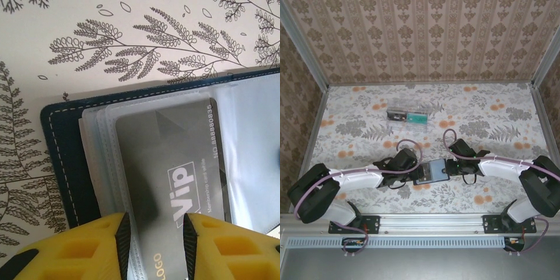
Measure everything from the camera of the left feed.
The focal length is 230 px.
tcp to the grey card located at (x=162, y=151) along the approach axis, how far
Roughly 2.1 centimeters

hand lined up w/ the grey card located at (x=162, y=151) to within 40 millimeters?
Yes

